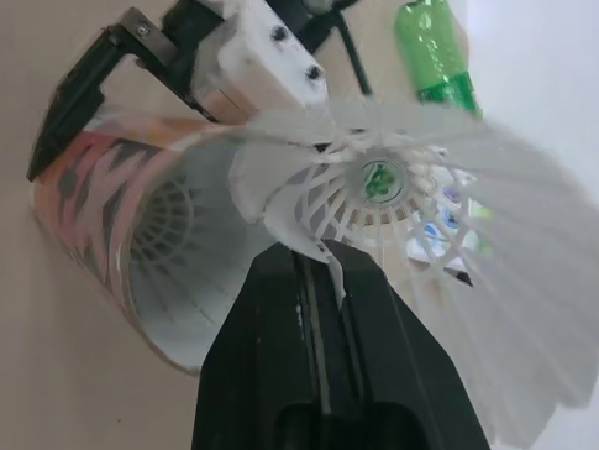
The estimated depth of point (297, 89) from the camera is 151 millimeters.
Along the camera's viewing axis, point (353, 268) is 77 millimeters out.
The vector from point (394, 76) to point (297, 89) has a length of 439 millimeters.
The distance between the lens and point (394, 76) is 557 millimeters.
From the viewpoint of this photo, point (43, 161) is 193 millimeters away.
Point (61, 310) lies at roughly 223 millimeters from the camera.
